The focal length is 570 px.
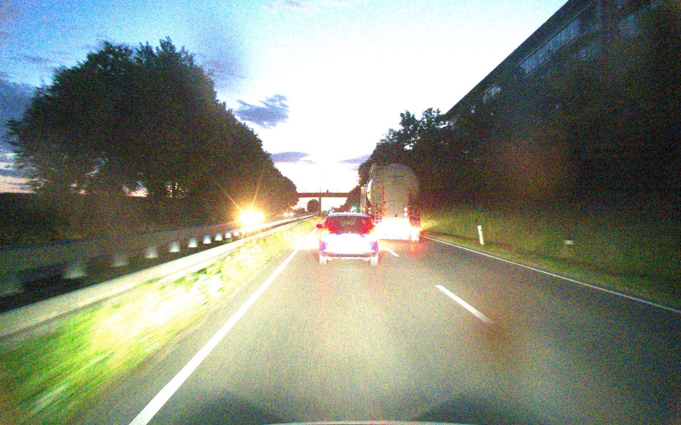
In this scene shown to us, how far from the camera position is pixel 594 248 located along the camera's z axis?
64.9 feet

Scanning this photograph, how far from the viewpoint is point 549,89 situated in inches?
1505

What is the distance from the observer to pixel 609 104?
28639mm

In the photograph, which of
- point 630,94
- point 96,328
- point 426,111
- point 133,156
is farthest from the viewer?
point 426,111

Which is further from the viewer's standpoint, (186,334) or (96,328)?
(186,334)

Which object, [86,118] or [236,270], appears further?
[86,118]

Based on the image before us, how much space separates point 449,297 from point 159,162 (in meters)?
40.4

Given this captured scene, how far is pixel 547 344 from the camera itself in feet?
22.4

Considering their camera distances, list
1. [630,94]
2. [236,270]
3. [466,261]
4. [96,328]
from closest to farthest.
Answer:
[96,328] → [236,270] → [466,261] → [630,94]

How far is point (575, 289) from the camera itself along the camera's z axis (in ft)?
38.9

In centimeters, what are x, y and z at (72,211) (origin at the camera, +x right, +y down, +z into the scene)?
(-1662, 15, 3480)

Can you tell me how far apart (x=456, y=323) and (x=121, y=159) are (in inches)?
1775

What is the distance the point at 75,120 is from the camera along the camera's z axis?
112 feet

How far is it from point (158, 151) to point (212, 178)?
943 inches

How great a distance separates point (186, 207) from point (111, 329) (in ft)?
210

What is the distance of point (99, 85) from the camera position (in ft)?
114

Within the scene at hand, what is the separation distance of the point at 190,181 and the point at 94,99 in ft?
90.5

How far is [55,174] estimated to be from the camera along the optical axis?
33.4m

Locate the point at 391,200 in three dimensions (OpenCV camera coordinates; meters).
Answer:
(2.19, -0.39, 27.72)

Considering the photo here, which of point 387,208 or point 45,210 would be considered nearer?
point 387,208

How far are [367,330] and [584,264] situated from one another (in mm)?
11295

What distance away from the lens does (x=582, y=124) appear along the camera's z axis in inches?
1160

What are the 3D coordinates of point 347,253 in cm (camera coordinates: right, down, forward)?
(3, 109, 1489)
